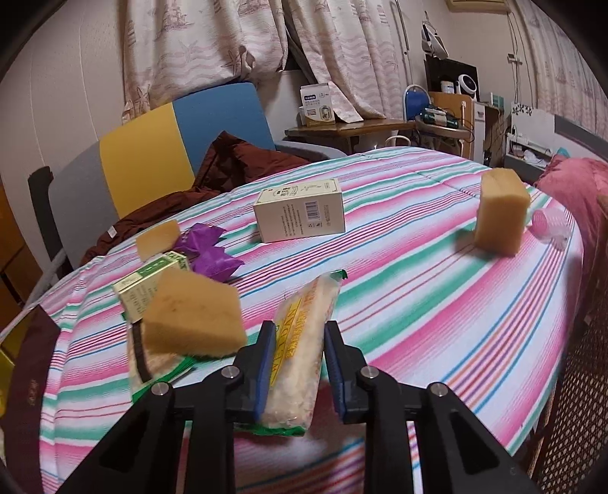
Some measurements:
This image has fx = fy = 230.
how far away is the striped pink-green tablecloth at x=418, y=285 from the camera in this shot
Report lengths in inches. About 6.7 inches from the camera.
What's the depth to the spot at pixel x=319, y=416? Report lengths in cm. Looks like 11.0 centimeters.
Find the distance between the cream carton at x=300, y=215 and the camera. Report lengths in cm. 24.9 centimeters.
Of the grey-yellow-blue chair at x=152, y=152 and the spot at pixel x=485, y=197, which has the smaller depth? The spot at pixel x=485, y=197 is closer.
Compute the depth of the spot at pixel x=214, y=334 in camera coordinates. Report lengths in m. Roughly 0.141 meters from the viewpoint.
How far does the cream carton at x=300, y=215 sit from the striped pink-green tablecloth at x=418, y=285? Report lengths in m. Roughly 0.142 meters in a straight line.
